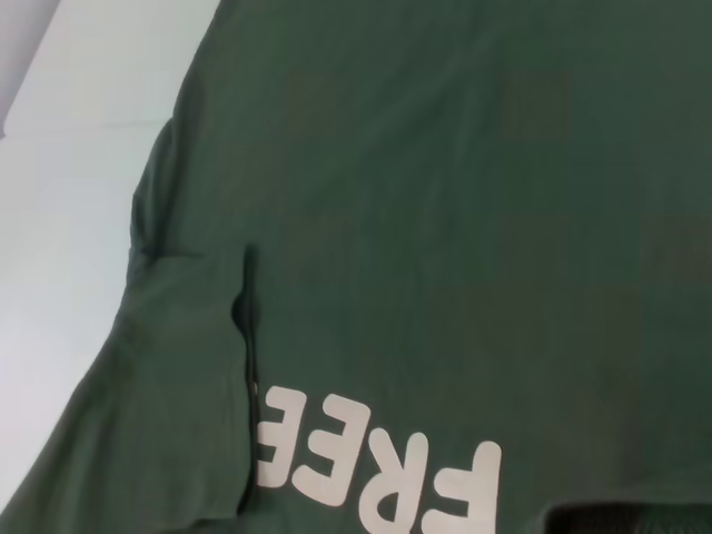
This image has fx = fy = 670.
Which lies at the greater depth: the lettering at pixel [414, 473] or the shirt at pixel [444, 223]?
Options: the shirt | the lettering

the shirt

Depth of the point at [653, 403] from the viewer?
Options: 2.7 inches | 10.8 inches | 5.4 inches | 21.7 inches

10.8 inches

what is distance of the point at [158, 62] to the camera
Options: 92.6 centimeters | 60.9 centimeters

60.9 centimeters

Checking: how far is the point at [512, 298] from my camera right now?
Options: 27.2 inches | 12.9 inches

12.9 inches

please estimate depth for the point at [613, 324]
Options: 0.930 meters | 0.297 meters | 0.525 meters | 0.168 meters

0.297 meters

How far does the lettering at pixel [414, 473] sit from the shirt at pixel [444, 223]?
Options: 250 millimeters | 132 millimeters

132 millimeters

